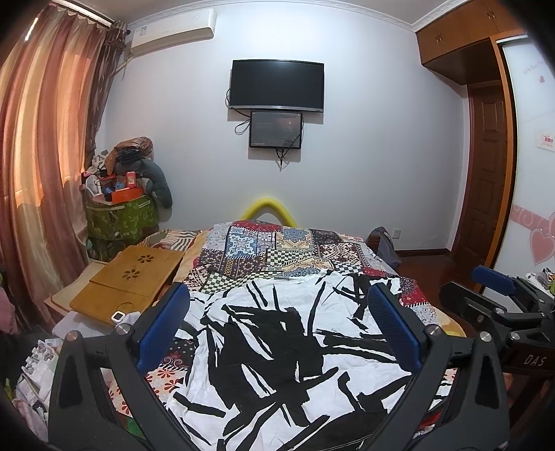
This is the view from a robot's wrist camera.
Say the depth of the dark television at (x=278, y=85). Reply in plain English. Depth: 140.4 centimetres.
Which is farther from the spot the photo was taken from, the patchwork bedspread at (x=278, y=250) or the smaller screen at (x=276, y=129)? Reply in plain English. The farther one is the smaller screen.
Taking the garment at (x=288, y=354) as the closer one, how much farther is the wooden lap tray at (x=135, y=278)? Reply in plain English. 34.4 centimetres.
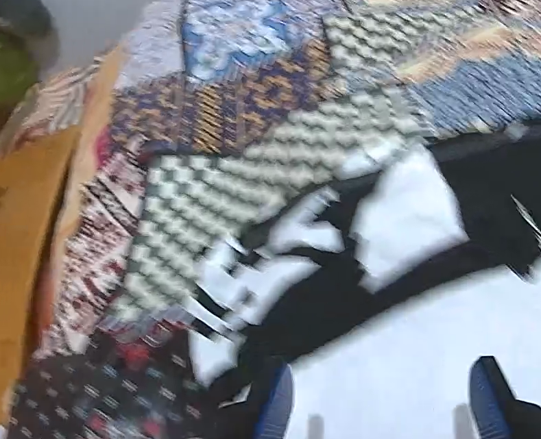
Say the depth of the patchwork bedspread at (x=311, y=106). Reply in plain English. Depth: 39.0 centimetres.
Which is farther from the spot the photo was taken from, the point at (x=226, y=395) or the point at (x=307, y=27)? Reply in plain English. The farther one is the point at (x=307, y=27).
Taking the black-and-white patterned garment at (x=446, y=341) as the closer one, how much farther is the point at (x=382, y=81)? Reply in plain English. 20.9 centimetres.
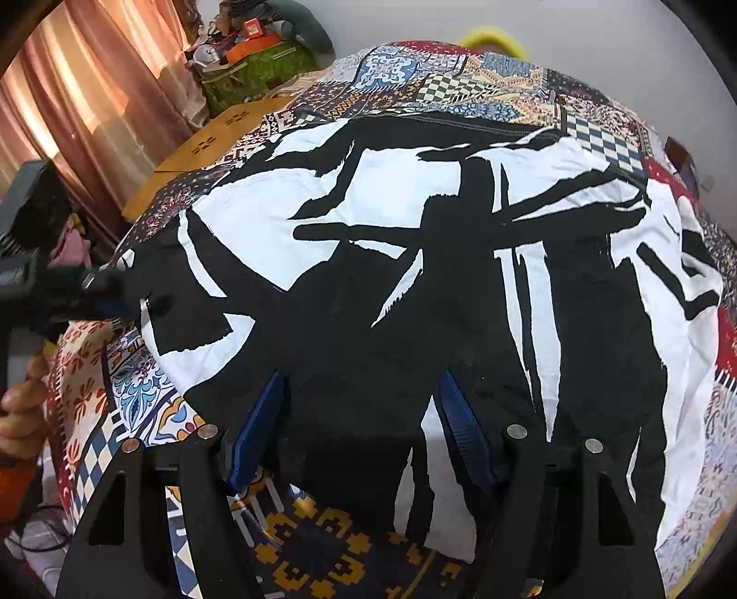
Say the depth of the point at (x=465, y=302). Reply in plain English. Depth: 12.1 centimetres.
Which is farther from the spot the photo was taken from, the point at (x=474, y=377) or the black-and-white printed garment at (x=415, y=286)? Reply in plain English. The farther one is the black-and-white printed garment at (x=415, y=286).
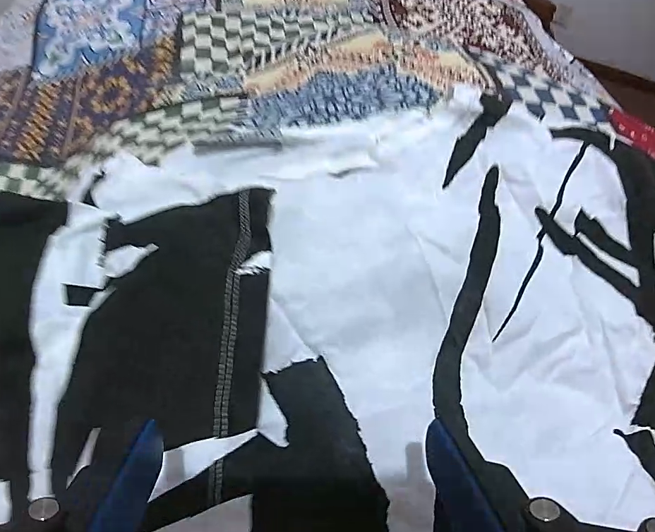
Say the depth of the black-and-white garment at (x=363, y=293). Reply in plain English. Depth: 17.0 centimetres.
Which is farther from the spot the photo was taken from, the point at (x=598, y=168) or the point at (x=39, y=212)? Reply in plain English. The farther one is the point at (x=598, y=168).
